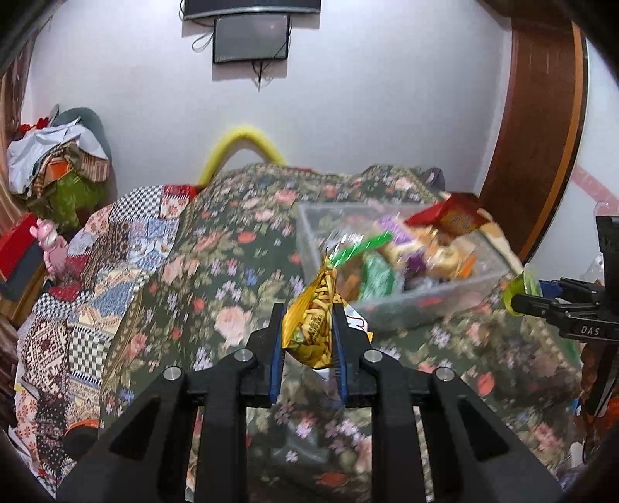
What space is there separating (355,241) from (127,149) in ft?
5.014

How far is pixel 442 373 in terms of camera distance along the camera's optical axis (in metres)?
0.061

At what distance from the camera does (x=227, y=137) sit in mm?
1211

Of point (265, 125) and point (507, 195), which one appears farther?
point (507, 195)

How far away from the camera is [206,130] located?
1.146m

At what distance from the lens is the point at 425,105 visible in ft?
4.280

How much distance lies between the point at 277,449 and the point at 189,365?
12.0 centimetres

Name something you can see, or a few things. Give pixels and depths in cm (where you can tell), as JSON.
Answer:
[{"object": "floral cloth", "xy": [216, 294], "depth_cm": 26.7}, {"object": "clear plastic bin", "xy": [391, 298]}, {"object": "yellow snack bag", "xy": [312, 323], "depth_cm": 10.2}]

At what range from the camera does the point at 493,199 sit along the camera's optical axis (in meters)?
1.673

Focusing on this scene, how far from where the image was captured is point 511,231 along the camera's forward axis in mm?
1496

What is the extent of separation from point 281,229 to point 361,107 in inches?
50.82

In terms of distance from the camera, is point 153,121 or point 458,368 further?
point 153,121

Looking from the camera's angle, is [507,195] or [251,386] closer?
[251,386]

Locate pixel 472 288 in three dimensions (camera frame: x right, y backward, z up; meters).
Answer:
(0.187, -0.225, -0.044)

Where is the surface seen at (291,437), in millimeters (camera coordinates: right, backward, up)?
(-16, -157, -160)

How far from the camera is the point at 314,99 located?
1.184m

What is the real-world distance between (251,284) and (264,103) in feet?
4.032

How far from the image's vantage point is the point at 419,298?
0.669 feet
